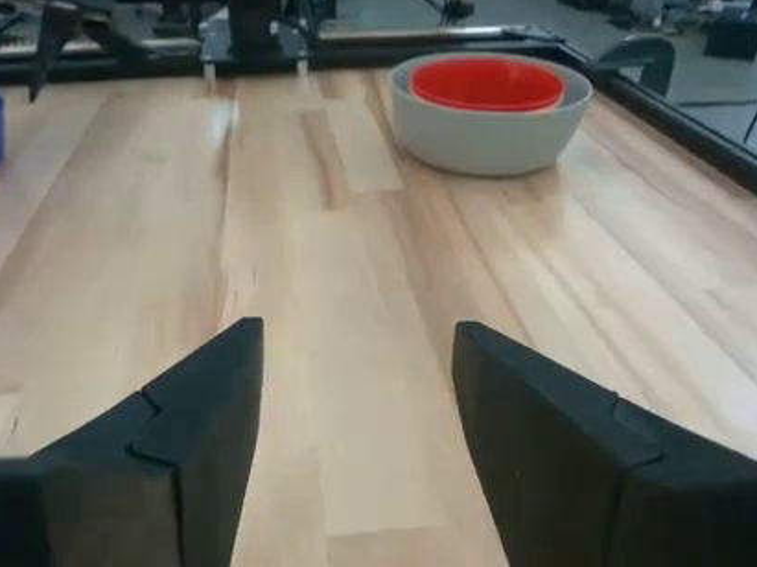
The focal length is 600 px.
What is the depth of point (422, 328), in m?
0.32
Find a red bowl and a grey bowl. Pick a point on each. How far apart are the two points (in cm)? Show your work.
Red bowl: at (476, 85), depth: about 52.9 cm
Grey bowl: at (468, 142), depth: about 44.7 cm
Offset in the image plane: about 7.0 cm
Depth offset = 52.9 - 44.7 = 8.2 cm
Straight-line distance = sqrt(offset in the image plane^2 + depth offset^2) = sqrt(7.0^2 + 8.2^2) = 10.8 cm
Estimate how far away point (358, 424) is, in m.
0.27
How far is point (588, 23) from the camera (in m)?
4.13
